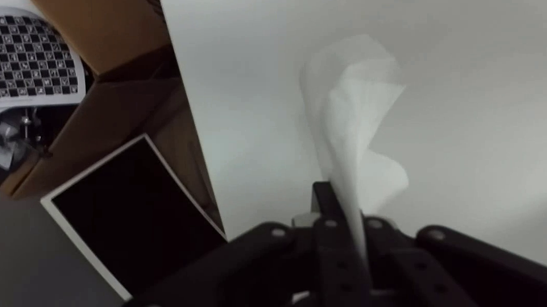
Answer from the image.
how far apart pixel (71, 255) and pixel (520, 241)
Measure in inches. About 54.5 inches
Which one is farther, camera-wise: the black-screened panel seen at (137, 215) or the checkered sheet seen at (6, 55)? The black-screened panel
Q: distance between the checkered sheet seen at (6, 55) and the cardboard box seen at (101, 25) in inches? About 7.4 inches
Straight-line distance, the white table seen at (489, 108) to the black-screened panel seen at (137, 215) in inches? About 43.5 inches
